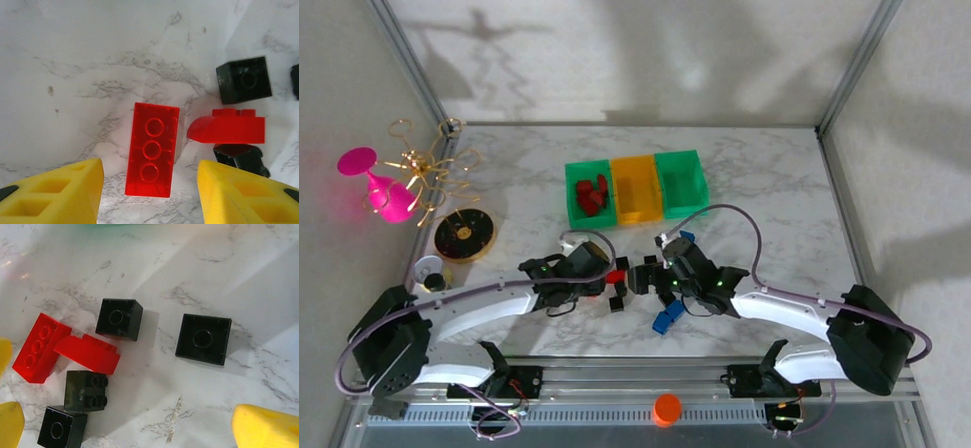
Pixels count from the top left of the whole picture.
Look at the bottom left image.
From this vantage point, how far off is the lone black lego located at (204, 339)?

It's about 5.7 inches away.

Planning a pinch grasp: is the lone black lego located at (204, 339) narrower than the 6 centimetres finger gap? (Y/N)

Y

